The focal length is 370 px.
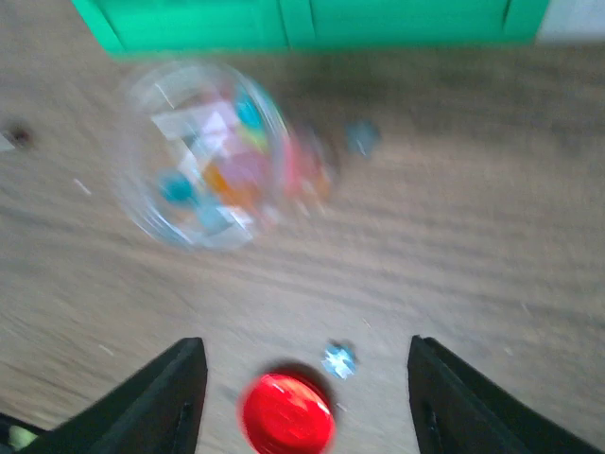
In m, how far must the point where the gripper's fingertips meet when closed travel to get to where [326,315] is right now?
0.151

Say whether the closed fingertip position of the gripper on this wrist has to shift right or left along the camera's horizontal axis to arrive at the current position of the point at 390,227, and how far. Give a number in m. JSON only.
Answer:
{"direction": "right", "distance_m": 0.054}

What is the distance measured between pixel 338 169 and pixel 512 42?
11.0cm

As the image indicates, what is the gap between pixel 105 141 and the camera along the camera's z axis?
0.906 feet

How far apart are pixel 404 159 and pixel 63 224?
0.870 ft

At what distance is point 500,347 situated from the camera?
0.714 feet

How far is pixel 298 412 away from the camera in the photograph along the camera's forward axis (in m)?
0.252

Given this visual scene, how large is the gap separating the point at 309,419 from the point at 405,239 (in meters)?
0.138

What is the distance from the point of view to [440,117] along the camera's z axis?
0.215 m

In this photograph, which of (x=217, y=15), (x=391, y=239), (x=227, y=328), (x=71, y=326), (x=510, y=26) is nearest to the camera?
(x=510, y=26)

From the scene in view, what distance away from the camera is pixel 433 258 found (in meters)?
0.223

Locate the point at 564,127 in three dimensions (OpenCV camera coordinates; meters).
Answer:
(0.144, -0.054, 0.199)

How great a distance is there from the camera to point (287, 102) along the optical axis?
237 millimetres

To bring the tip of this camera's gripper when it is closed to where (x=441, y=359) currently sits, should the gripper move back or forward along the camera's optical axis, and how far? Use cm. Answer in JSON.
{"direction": "back", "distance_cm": 1.8}

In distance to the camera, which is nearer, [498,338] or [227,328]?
[498,338]

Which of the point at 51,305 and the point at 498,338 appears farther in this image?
the point at 51,305

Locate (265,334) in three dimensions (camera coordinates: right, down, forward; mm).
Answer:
(-25, 75, 257)

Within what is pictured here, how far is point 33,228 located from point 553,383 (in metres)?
0.390

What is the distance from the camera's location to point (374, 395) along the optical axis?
24.1cm

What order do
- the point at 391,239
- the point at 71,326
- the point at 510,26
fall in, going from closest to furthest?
1. the point at 510,26
2. the point at 391,239
3. the point at 71,326

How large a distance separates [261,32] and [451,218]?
0.150 meters

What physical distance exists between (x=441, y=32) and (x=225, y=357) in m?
0.243

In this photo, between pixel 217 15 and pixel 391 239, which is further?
pixel 391 239

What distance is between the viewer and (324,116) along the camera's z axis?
23.2cm

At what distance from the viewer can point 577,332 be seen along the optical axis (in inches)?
8.13

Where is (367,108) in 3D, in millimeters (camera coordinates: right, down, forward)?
(41, -72, 225)

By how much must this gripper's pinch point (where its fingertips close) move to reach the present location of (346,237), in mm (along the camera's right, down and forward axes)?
(28, -27, 141)
